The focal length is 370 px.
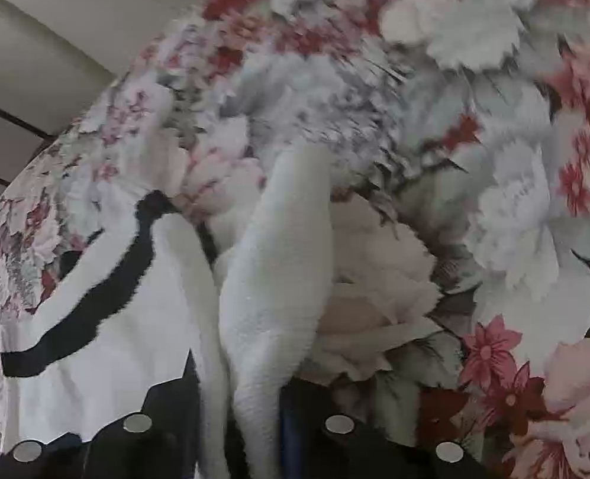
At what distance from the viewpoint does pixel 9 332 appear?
259 mm

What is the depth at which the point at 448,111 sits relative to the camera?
12.8 centimetres

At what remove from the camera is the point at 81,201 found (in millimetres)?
266

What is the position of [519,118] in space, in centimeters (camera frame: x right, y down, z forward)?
(8.3, -4.4, 10.8)

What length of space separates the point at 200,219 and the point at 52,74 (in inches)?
29.98

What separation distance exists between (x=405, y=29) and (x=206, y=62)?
12.3 centimetres

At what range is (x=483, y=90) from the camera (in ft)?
0.392

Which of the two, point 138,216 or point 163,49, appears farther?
point 163,49

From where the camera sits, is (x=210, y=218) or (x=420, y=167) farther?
(x=210, y=218)

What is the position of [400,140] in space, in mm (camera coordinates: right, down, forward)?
(43, -40, 139)

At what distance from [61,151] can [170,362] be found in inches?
12.48

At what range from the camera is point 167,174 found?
22.3cm

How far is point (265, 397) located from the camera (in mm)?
93

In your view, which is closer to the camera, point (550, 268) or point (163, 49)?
point (550, 268)

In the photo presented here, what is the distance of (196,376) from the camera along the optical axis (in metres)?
0.097

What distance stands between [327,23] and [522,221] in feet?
0.466

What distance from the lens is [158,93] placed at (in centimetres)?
21.2
